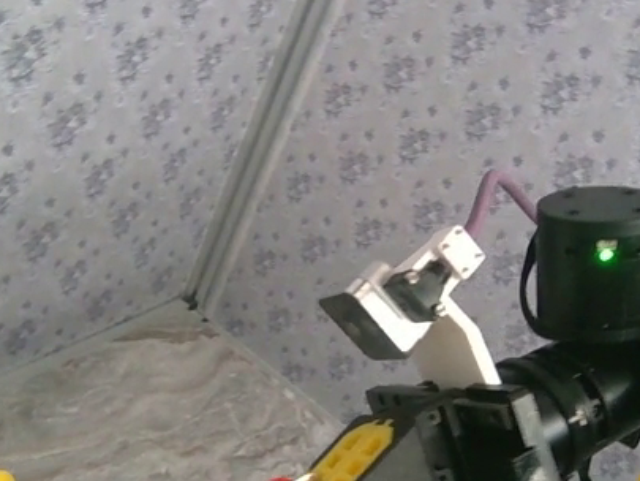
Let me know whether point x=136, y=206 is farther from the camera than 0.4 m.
yep
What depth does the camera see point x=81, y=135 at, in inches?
It's about 23.1 in away.
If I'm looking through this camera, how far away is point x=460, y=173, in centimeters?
The depth is 74.3 cm.
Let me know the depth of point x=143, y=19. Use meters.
I'd say 0.572 m.
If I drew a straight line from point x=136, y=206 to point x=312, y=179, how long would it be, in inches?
Roughly 9.3 in.
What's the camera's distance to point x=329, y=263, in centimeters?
Looks like 85.7 cm.
